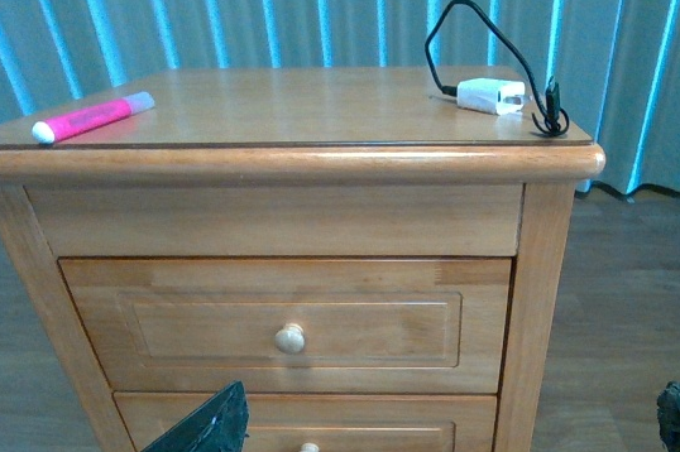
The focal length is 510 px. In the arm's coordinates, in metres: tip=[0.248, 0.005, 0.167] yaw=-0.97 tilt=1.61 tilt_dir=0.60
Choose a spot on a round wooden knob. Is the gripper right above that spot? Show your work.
Round wooden knob: pixel (290, 339)
Where the gripper would land: below the picture
Offset right in the picture ≈ -0.108 m
Offset up in the picture ≈ 0.274 m
Picture right, in the arm's axes = (cos(yaw), sin(yaw)) = (cos(-0.97), sin(-0.97)) = (0.565, -0.825)
Picture up, in the arm's axes = (-sin(yaw), cos(yaw)) = (0.825, 0.565)
Move = offset right · picture right + offset up · picture up = -0.108 · (0.565, -0.825) + 0.274 · (0.825, 0.565) = (0.165, 0.244) m
Goal = tip + move = (0.248, 0.005) + (0.165, 0.244) = (0.413, 0.249) m
Length of the move = √(0.165² + 0.244²) = 0.295 m
Lined up (within 0.02 m)? 0.295 ≥ 0.02, so no
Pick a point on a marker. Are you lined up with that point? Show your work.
Marker: pixel (92, 116)
Where the gripper would land: below the picture
Offset right in the picture ≈ -0.253 m
Offset up in the picture ≈ 0.330 m
Picture right, in the arm's axes = (cos(yaw), sin(yaw)) = (cos(-0.97), sin(-0.97)) = (0.565, -0.825)
Picture up, in the arm's axes = (-sin(yaw), cos(yaw)) = (0.825, 0.565)
Move = offset right · picture right + offset up · picture up = -0.253 · (0.565, -0.825) + 0.330 · (0.825, 0.565) = (0.129, 0.395) m
Goal = tip + move = (0.248, 0.005) + (0.129, 0.395) = (0.377, 0.400) m
Length of the move = √(0.129² + 0.395²) = 0.416 m
Lined up (within 0.02 m)? 0.416 ≥ 0.02, so no
